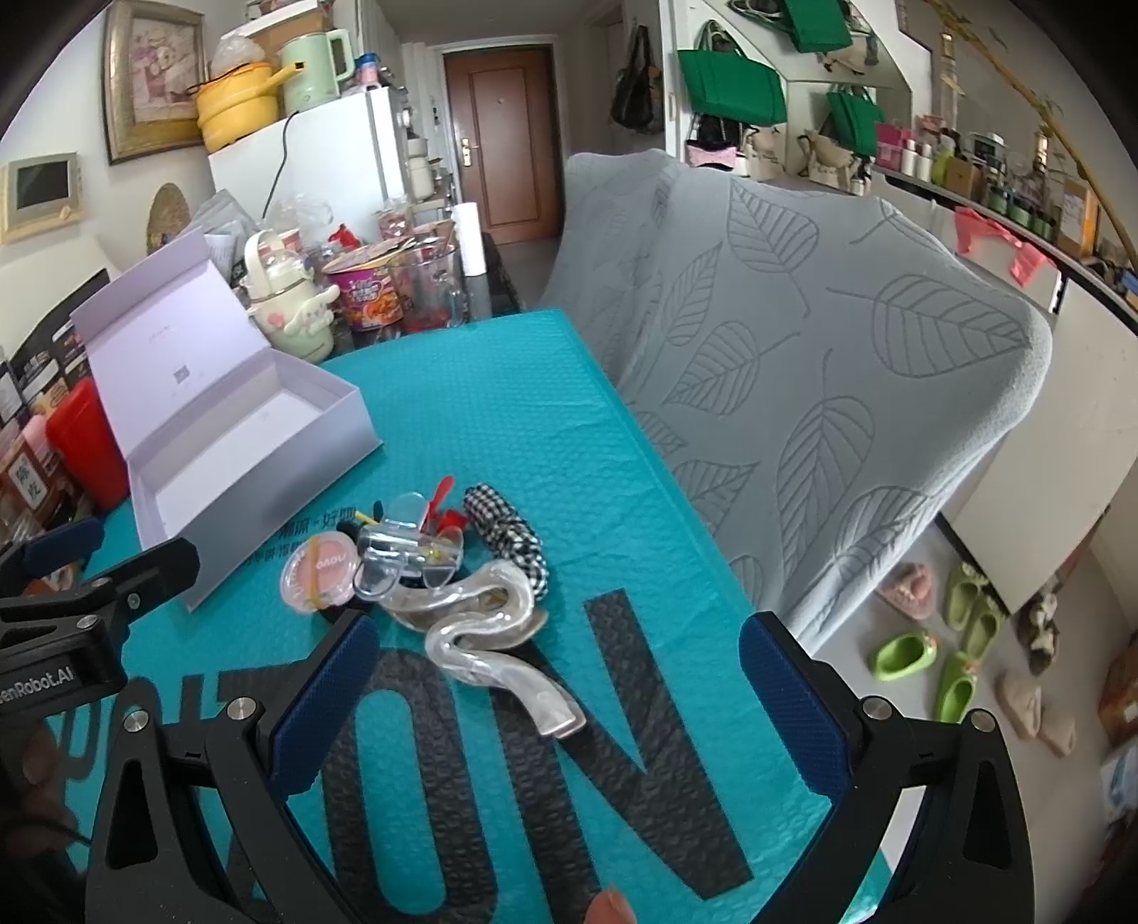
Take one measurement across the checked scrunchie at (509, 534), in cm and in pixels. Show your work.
Physical size: about 2.6 cm
Edge pixels: (493, 553), (529, 524)
Size in the image = sqrt((529 - 493)^2 + (553 - 524)^2) = 46 px
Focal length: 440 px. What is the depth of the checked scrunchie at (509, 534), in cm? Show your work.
Depth = focal length * physical size / size in the image = 440 * 2.6 / 46 = 24.9 cm
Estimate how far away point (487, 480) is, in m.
0.31
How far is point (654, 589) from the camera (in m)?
0.23
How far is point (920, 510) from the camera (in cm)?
23.3
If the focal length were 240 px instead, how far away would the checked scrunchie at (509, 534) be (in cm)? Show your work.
Depth = focal length * physical size / size in the image = 240 * 2.6 / 46 = 13.6 cm
